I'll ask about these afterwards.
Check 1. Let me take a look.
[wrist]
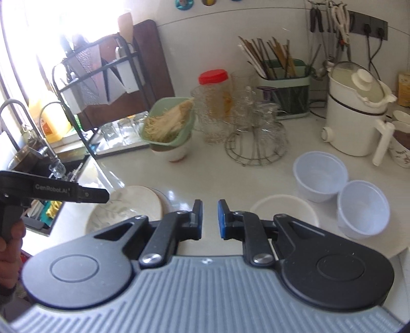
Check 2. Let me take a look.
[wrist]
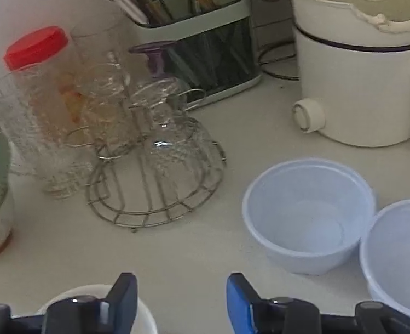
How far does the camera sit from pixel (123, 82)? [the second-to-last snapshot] Depth: 45.2 cm.
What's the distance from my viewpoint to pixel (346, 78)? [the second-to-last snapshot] Roughly 33.4 cm from the viewpoint.
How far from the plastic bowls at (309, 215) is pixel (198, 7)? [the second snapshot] I get 29.6 cm.
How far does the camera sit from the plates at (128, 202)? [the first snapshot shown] Looks like 38.5 cm.
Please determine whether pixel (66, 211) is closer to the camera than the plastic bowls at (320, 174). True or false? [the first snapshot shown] False.
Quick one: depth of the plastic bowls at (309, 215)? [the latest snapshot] The depth is 39.0 cm.
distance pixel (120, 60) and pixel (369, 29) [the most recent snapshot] The distance is about 29.3 cm.
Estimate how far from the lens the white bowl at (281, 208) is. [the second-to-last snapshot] I'd say 30.1 cm.
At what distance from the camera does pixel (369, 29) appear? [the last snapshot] Estimated at 34.9 cm.
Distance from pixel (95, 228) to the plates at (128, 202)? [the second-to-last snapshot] I get 10.0 cm.
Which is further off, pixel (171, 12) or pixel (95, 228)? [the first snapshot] Pixel (171, 12), by depth.
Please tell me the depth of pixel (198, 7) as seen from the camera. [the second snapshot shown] Roughly 49.3 cm.
